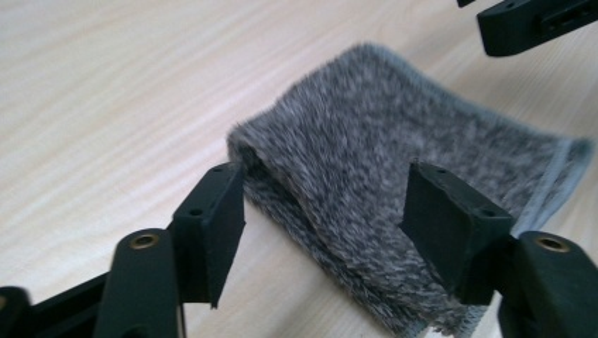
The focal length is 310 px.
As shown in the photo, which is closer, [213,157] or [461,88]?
[213,157]

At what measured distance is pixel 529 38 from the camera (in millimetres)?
133

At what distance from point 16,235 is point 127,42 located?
0.506 feet

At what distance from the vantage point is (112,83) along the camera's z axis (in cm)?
21.0

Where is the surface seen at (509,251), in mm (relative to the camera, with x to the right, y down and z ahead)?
(48, 19, 69)

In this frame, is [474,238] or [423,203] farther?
[423,203]

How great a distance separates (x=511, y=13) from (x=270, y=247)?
0.15 m

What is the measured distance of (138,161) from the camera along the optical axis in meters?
0.18

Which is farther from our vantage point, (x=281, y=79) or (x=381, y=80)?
(x=281, y=79)

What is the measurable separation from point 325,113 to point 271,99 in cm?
5.1

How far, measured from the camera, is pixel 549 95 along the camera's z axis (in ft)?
0.76

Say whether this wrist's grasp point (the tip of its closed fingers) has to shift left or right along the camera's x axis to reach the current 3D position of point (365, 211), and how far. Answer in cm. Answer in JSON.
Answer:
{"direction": "right", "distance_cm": 2.6}

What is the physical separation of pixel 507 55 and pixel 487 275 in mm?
113

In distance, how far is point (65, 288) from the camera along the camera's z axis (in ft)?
0.46

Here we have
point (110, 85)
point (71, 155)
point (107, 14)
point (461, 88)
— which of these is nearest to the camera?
point (71, 155)

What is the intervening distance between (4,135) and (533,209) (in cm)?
31.0

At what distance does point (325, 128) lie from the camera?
17.3 cm

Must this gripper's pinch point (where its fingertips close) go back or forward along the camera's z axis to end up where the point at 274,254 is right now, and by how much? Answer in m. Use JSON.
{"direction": "forward", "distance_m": 0.041}

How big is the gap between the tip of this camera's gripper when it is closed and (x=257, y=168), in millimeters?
62

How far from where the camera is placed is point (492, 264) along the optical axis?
2.82 inches

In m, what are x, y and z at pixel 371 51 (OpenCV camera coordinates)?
(0.048, -0.078, 0.202)

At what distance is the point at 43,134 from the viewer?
18.4cm

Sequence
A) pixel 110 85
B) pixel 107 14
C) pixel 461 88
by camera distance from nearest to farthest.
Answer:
1. pixel 110 85
2. pixel 461 88
3. pixel 107 14

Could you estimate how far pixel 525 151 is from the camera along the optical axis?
187mm

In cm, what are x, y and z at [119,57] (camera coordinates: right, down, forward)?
(-13.3, -8.3, 22.4)

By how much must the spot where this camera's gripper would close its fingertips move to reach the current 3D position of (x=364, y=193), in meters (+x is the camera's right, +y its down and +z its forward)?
(0.026, 0.006, 0.053)
